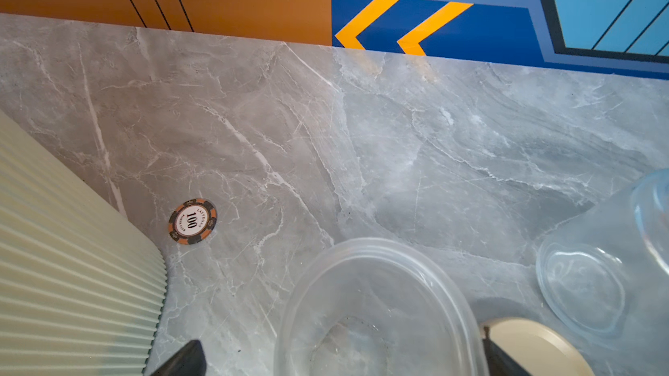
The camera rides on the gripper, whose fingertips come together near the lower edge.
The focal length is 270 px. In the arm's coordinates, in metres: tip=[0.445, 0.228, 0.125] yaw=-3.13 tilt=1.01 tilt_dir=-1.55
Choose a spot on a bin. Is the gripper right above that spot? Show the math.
Bin: at (44, 278)
Going straight down, the gripper lands at: (343, 366)
Offset right in the image ≈ -0.125 m
Offset up in the image ≈ 0.025 m
Image right, in the arm's axes = (cos(yaw), sin(yaw)) = (cos(-3.13), sin(-3.13)) = (-1.000, -0.012)
Image up, in the arm's axes = (-sin(yaw), cos(yaw)) = (0.012, -1.000)
Move = offset right × image right + offset up × image up = -0.125 × (-1.000, -0.012) + 0.025 × (0.012, -1.000) = (0.125, -0.024) m
Target = tip + move = (0.445, 0.228) + (0.125, -0.024) = (0.570, 0.204) m
Length of the move = √(0.125² + (-0.024)²) = 0.127 m
Lined up (within 0.02 m)? 0.127 ≥ 0.02, so no
